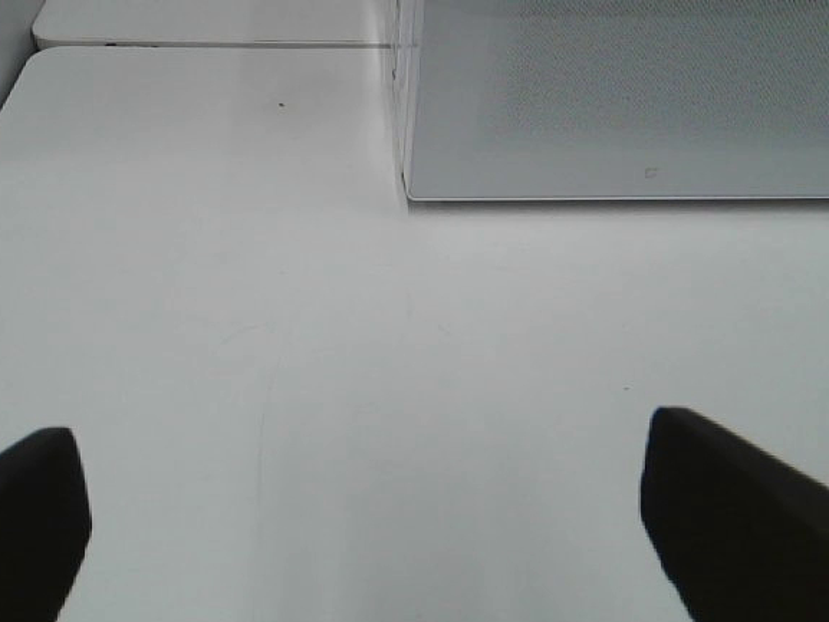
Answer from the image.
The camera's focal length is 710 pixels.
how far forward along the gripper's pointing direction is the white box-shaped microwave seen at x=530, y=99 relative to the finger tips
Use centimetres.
About 38.6 centimetres.
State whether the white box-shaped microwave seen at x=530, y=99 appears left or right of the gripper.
Right.
